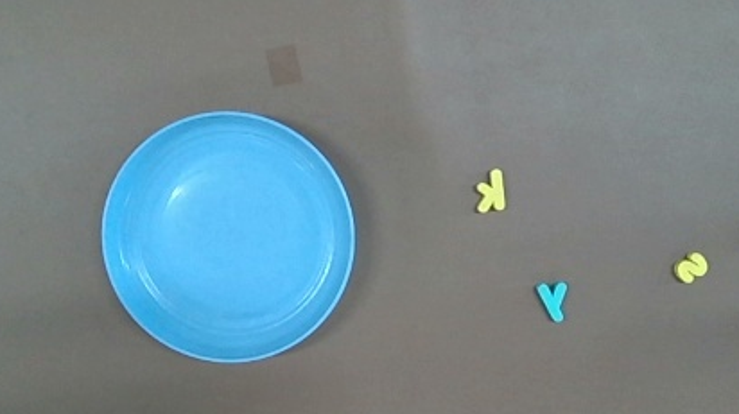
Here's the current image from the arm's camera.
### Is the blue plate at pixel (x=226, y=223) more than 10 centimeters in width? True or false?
True

